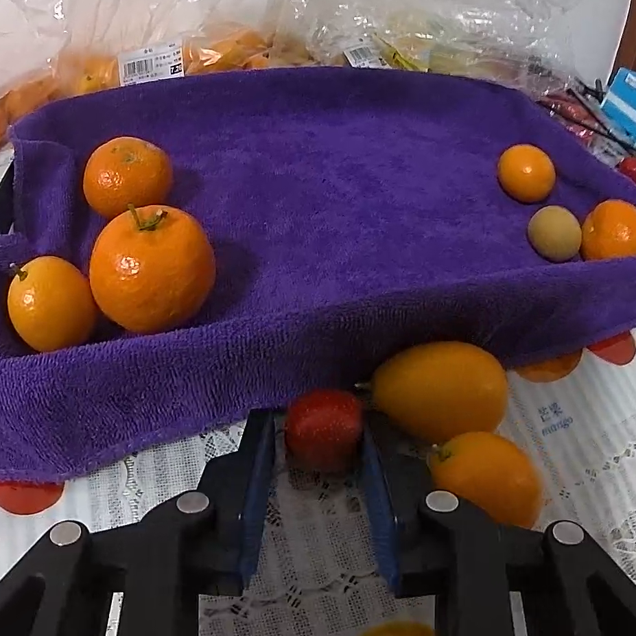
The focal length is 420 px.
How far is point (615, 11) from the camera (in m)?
0.382
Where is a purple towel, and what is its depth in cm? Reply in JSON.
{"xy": [322, 195], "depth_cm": 20.2}
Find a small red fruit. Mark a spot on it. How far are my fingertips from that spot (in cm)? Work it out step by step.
Where the fingertips would meet: at (314, 425), depth ≈ 13.1 cm
Small red fruit: at (324, 428), depth ≈ 10.9 cm
Ahead = object depth - fingertip depth = 10.9 - 13.1 = -2.2 cm
Right of the fingertips ≈ 0.3 cm
Down from the fingertips ≈ -0.5 cm
Straight-line distance = sqrt(ahead^2 + right^2 + down^2) = sqrt((-2.2)^2 + 0.3^2 + (-0.5)^2) = 2.3 cm
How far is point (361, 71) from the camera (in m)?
0.252
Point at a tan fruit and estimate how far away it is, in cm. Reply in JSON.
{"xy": [554, 231], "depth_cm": 17.4}
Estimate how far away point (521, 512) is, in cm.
9.2
